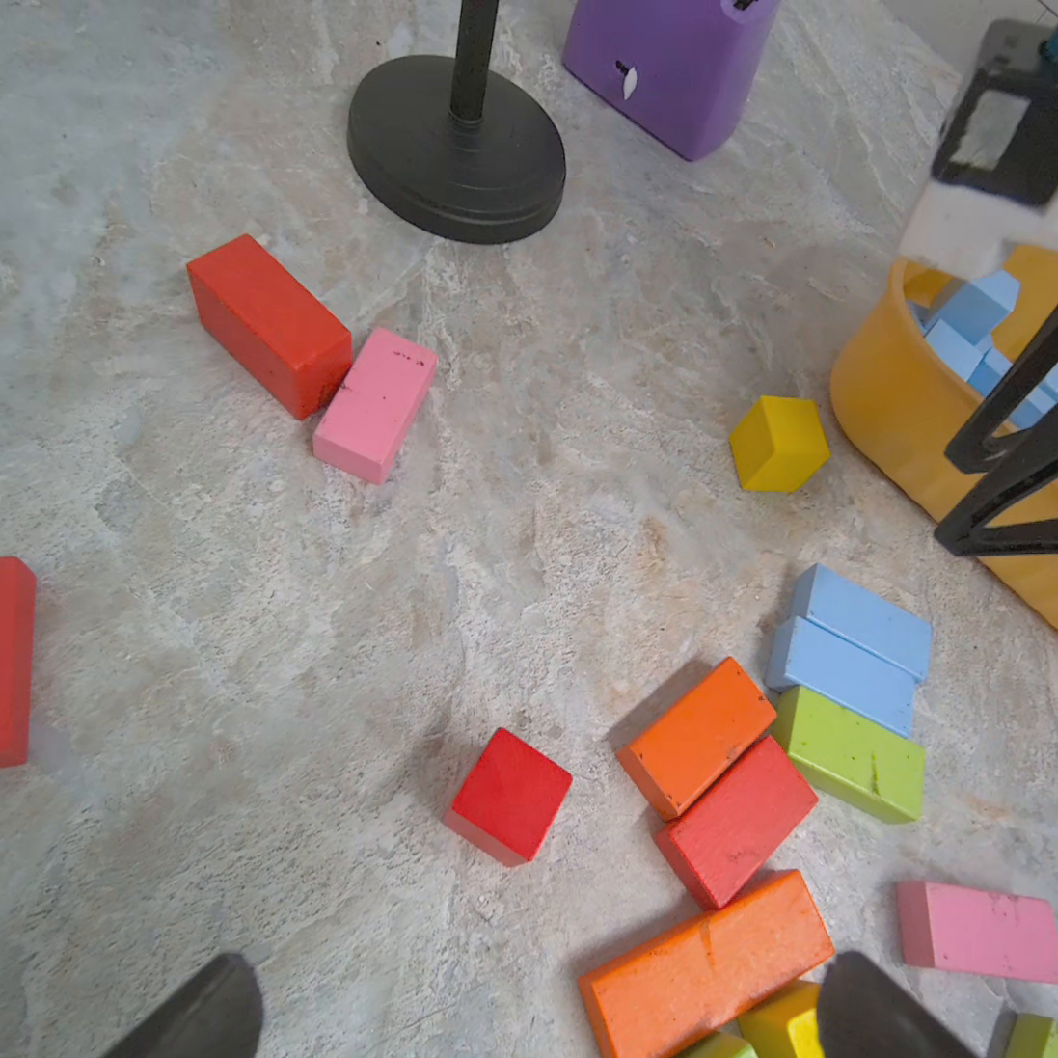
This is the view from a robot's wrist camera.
Does moving the long orange brick at x=706, y=970 to the image centre require increasing its x-coordinate?
(a) yes
(b) no

b

Nudge the long orange brick at x=706, y=970 a little rightward in the picture: are the red cube at x=512, y=799 and the long orange brick at x=706, y=970 then further apart or closer together?
(a) further apart
(b) closer together

a

